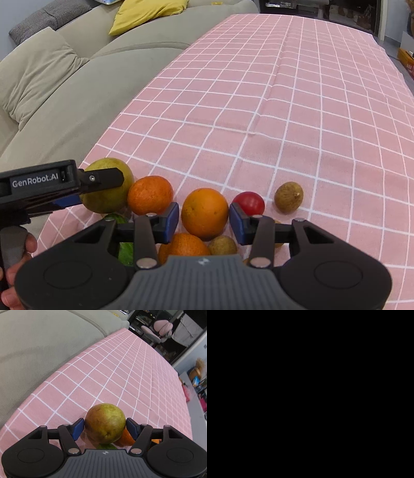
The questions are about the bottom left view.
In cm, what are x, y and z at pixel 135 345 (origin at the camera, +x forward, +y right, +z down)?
(56.3, 18.6, -28.7)

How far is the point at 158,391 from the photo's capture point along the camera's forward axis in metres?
0.38

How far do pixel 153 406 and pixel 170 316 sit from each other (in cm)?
275.6

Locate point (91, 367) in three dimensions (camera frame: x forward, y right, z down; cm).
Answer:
(27.6, -3.1, -7.2)

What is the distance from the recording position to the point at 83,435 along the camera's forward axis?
0.17 meters

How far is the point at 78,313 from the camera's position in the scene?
1.630ft

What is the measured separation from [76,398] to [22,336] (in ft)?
0.85

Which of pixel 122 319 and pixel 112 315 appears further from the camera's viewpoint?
pixel 122 319

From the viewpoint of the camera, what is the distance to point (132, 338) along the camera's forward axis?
0.65 metres

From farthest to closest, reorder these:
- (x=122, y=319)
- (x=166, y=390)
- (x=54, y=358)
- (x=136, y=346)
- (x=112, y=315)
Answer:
1. (x=122, y=319)
2. (x=112, y=315)
3. (x=136, y=346)
4. (x=166, y=390)
5. (x=54, y=358)

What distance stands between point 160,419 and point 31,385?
36.0 cm

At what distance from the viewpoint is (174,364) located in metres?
2.31

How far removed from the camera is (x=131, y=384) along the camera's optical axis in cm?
31.5

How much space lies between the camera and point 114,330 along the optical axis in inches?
24.29

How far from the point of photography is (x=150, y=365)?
0.49m

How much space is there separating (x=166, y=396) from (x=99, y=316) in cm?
68.7

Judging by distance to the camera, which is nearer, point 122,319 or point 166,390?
point 166,390

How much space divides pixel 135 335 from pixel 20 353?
0.83 metres

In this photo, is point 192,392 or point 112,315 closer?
point 112,315

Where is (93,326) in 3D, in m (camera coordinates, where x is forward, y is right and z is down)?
(0.494, -0.056, -0.372)

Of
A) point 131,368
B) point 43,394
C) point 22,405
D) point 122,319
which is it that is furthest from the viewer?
point 122,319

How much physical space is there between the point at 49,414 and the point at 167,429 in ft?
0.56

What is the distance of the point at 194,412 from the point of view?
4.278 ft
